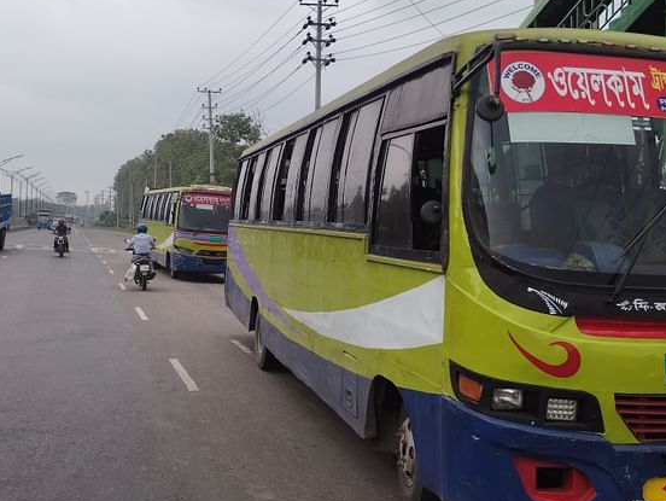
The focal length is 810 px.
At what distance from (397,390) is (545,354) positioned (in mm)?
1454

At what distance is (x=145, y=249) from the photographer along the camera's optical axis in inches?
798

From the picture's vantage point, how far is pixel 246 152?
11.8 meters

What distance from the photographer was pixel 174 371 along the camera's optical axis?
962 cm

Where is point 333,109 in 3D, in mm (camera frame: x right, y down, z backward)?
(6, -1258, -7158)

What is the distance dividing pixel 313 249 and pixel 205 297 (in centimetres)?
1235

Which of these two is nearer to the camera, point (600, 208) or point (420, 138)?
point (600, 208)

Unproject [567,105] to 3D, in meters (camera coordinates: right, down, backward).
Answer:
(1.23, -0.76, -4.17)

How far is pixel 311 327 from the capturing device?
281 inches

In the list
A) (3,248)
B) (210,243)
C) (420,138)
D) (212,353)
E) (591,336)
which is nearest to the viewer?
(591,336)

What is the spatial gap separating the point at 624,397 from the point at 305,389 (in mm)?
5353

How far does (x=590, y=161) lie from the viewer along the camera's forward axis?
414cm

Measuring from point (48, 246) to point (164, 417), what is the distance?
133 feet

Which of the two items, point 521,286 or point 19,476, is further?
point 19,476

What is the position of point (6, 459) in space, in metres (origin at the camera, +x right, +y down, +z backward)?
(-2.38, 1.52, -6.08)

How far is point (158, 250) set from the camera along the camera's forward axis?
27.8 m

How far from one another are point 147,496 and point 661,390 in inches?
128

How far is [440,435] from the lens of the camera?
4.19m

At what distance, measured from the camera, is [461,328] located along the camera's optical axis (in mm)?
4039

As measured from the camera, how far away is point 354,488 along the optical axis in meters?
5.53

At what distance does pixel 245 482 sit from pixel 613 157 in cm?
325

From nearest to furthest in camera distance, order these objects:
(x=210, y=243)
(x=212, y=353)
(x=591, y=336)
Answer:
(x=591, y=336) → (x=212, y=353) → (x=210, y=243)

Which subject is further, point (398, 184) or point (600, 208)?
point (398, 184)
